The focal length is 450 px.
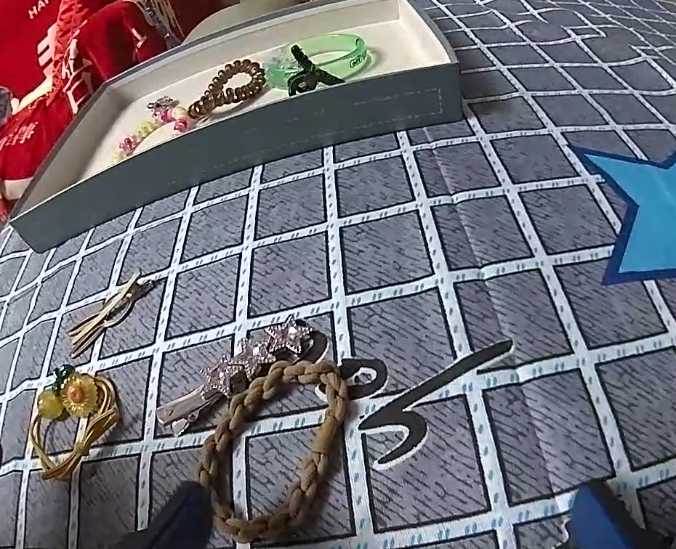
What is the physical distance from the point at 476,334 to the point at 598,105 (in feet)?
0.58

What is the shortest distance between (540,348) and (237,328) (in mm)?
111

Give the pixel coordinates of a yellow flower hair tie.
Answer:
[73, 422]

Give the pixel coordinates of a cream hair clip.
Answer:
(110, 313)

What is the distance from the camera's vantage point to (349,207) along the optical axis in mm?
198

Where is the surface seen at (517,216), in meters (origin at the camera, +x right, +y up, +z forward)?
(0.072, 0.026, 0.173)

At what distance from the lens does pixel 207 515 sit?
94 mm

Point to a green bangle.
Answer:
[349,48]

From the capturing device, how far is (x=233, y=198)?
226 mm

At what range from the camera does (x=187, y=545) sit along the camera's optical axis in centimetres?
8.3

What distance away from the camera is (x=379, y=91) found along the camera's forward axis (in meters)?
0.21

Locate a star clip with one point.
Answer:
[222,375]

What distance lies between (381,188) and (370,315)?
0.07 metres

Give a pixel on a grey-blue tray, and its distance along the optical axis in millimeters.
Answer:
(258, 139), 227 millimeters

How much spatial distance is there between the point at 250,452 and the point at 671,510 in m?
0.13

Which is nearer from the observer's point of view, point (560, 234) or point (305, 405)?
point (305, 405)

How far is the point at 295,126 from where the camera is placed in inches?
8.80

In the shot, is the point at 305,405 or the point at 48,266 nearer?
the point at 305,405

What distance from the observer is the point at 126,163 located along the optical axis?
225 millimetres

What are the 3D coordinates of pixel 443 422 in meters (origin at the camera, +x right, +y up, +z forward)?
(0.031, -0.044, 0.125)

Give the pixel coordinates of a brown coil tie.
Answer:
(230, 80)

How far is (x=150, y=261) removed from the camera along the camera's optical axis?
0.21 metres

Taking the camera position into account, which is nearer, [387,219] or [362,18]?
[387,219]
